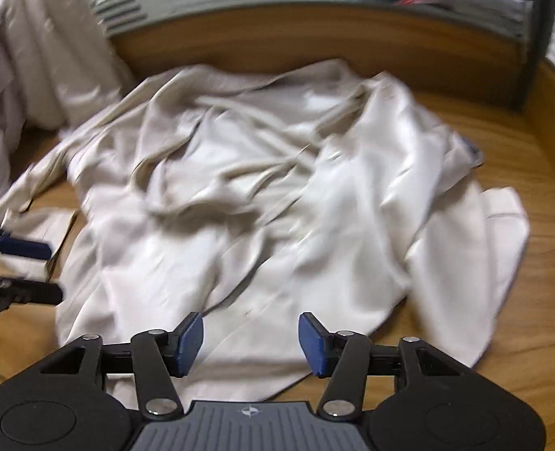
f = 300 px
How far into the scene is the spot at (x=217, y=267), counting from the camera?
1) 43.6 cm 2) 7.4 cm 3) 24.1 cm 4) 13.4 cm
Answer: 3) 24.1 cm
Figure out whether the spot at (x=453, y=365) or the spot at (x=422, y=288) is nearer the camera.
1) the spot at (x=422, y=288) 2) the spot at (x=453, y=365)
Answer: 2) the spot at (x=453, y=365)
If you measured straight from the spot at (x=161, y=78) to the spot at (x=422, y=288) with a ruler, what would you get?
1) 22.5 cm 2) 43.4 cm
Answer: 2) 43.4 cm
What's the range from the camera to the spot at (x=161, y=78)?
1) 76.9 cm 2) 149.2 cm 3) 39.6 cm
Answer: 3) 39.6 cm
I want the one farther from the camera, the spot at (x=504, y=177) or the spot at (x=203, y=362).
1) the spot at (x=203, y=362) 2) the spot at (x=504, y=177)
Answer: 2) the spot at (x=504, y=177)
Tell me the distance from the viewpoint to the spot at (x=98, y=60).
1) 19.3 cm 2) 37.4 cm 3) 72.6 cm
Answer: 2) 37.4 cm
